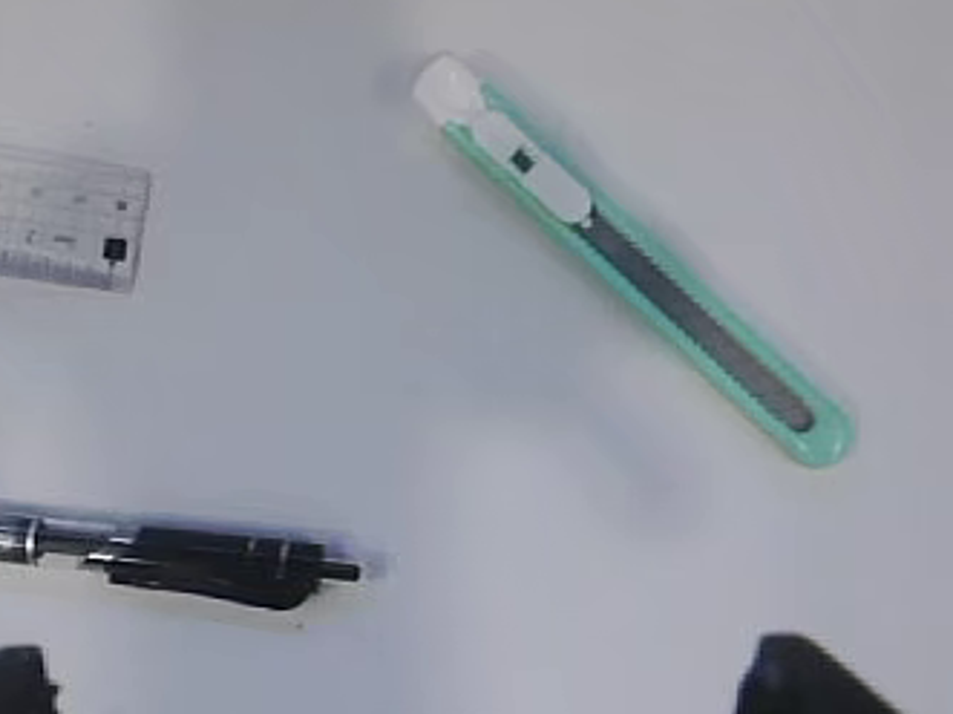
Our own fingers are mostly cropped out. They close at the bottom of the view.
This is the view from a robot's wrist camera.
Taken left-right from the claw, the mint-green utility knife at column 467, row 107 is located 0.02 m right.
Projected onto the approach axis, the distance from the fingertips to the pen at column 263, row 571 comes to 0.17 m.
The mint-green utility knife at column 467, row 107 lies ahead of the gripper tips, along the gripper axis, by 0.22 m.
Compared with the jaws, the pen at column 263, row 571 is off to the left.
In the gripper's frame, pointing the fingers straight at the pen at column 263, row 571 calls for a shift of 0.02 m left and 0.10 m down.
